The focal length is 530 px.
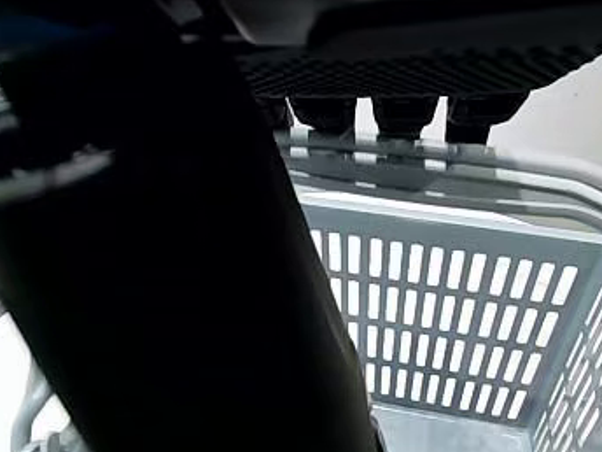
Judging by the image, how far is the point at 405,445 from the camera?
0.410 metres

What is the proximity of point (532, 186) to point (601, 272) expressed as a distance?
0.229m

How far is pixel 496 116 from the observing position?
0.109m

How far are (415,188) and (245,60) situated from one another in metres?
0.062

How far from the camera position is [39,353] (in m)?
0.075

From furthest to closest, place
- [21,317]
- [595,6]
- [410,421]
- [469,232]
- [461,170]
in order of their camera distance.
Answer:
[410,421], [469,232], [461,170], [21,317], [595,6]

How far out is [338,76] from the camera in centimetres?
7.3

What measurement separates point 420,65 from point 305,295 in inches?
1.30

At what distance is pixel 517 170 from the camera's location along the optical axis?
112 millimetres

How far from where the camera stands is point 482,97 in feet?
0.299

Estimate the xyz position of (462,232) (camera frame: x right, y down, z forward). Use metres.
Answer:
(0.110, 0.004, 0.345)

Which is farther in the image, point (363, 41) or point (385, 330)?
point (385, 330)

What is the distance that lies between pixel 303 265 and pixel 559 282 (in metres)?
0.334

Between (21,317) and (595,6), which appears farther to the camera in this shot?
(21,317)

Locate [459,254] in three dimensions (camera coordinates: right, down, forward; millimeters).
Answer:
(111, 20, 357)

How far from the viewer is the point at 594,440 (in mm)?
278

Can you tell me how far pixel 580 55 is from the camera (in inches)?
2.52
